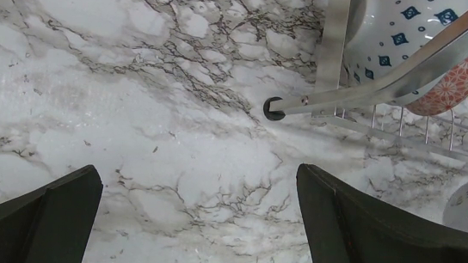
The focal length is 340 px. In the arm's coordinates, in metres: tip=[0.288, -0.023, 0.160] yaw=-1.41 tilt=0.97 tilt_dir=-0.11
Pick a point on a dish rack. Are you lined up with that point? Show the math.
Dish rack: pixel (449, 134)
Going straight down, the gripper lands at: (142, 159)
Gap right in the image ≈ 0.391 m
Gap up in the image ≈ 0.024 m
Image right, in the arm's axes = (cos(yaw), sin(yaw)) = (cos(-1.41), sin(-1.41)) = (0.160, -0.987)
Image up, in the arm's axes = (-sin(yaw), cos(yaw)) = (0.987, 0.160)
Move = gap right · image right + gap up · image up = 0.391 · (0.160, -0.987) + 0.024 · (0.987, 0.160) = (0.086, -0.382) m
Target = tip + move = (0.288, -0.023) + (0.086, -0.382) = (0.374, -0.405) m
Distance to move = √(0.086² + (-0.382)²) = 0.392 m
Lined up (within 0.02 m)? 0.392 ≥ 0.02, so no
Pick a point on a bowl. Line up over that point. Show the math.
Bowl: pixel (415, 0)
Going straight down, the gripper lands at: (142, 159)
Gap right in the image ≈ 0.164 m
Gap up in the image ≈ 0.110 m
Image right, in the arm's axes = (cos(yaw), sin(yaw)) = (cos(-1.41), sin(-1.41)) = (0.160, -0.987)
Image up, in the arm's axes = (-sin(yaw), cos(yaw)) = (0.987, 0.160)
Move = gap right · image right + gap up · image up = 0.164 · (0.160, -0.987) + 0.110 · (0.987, 0.160) = (0.135, -0.144) m
Target = tip + move = (0.288, -0.023) + (0.135, -0.144) = (0.423, -0.167) m
Distance to move = √(0.135² + (-0.144)²) = 0.197 m
Lined up before moving (within 0.02 m)? 0.197 ≥ 0.02, so no
